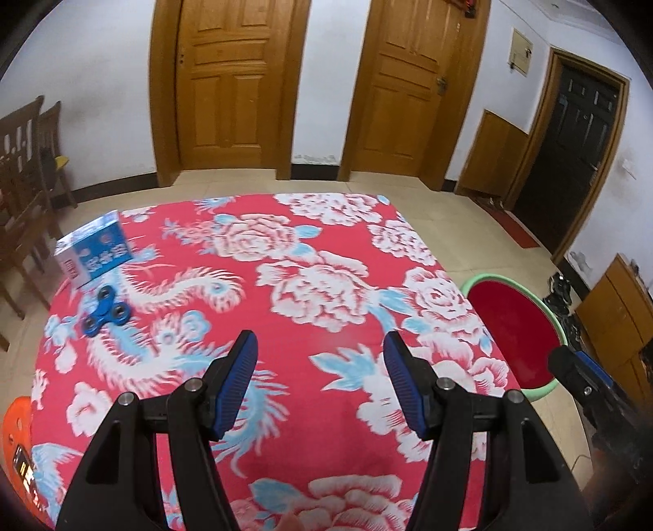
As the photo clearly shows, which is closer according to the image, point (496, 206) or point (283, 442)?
point (283, 442)

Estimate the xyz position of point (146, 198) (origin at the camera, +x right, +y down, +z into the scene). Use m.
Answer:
(-1.236, -0.500, 1.382)

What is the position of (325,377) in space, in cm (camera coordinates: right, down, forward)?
(0.2, 9.4, 20.7)

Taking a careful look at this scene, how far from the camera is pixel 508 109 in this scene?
144.7cm

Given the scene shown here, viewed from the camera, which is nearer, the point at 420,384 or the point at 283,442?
the point at 420,384

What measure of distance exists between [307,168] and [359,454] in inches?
69.47

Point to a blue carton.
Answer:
(96, 253)

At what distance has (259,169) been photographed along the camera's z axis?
179.5 cm

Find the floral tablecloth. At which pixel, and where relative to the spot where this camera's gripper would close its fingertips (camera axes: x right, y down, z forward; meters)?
[318, 262], offset (-0.005, -0.045, 0.183)

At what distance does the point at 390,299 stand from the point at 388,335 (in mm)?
179

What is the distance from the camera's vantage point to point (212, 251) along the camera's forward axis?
0.303 meters

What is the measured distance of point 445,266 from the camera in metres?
1.264

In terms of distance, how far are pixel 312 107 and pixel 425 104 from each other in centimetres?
103.2

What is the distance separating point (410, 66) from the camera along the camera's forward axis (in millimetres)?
1387

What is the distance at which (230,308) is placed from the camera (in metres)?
0.245

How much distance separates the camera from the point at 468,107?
1.456 metres

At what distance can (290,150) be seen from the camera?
1.561 m

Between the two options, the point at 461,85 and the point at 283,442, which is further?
the point at 461,85

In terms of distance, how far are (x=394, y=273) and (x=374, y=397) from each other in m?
0.169
